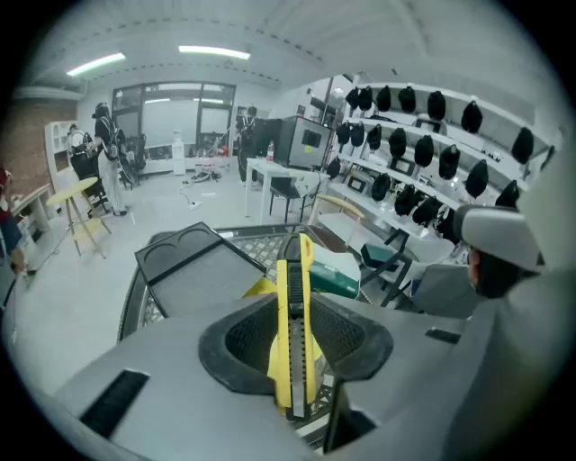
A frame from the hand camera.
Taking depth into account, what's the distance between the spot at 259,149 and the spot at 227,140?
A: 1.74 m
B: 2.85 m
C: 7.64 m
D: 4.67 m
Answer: B
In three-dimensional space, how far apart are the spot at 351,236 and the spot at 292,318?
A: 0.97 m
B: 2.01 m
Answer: A
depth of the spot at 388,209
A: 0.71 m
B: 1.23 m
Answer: B
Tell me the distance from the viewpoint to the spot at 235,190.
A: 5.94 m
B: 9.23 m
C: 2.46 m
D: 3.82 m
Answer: C
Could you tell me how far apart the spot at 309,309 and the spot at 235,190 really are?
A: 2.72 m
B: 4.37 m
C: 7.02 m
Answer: A
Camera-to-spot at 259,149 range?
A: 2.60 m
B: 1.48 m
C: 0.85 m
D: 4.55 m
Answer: B
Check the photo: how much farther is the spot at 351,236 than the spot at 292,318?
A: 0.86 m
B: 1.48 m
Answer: A
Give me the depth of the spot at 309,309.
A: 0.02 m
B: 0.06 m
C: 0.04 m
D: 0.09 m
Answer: D
